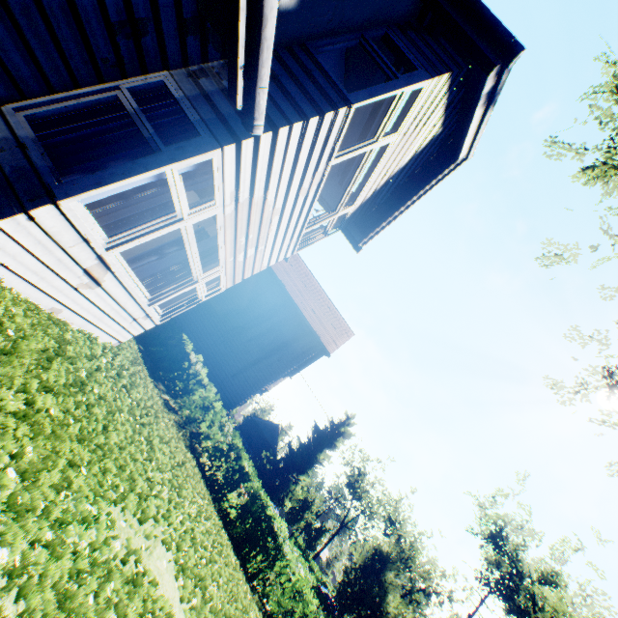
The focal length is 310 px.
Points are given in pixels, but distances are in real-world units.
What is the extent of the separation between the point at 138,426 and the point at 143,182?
13.4 ft

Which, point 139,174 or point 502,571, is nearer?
point 139,174

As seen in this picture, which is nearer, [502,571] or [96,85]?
[96,85]

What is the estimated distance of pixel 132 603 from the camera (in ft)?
8.99

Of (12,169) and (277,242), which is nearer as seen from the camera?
(12,169)

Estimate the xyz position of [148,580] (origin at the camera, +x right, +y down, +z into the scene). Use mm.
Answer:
(-1774, 3000, 3410)

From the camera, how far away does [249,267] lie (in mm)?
6848

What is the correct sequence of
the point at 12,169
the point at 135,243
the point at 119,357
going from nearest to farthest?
1. the point at 12,169
2. the point at 135,243
3. the point at 119,357

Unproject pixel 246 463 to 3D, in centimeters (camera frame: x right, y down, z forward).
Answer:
(-210, 520, 1043)

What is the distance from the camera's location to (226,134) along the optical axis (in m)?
3.40

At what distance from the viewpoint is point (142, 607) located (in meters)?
2.88

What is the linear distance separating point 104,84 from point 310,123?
2.23 meters

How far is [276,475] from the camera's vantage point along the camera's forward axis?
108 ft

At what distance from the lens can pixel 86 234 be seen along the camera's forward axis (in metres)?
3.23

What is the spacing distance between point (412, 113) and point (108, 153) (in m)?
4.58

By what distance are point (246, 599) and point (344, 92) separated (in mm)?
10812

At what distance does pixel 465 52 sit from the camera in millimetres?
4816

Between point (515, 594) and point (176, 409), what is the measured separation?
119ft

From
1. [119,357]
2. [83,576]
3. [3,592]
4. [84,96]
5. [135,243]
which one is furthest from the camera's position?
[119,357]

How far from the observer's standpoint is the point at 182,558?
4.63m

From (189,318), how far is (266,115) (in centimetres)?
1324

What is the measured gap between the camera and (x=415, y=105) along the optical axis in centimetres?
497

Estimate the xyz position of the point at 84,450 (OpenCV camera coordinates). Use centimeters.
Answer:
(-240, 151, 331)
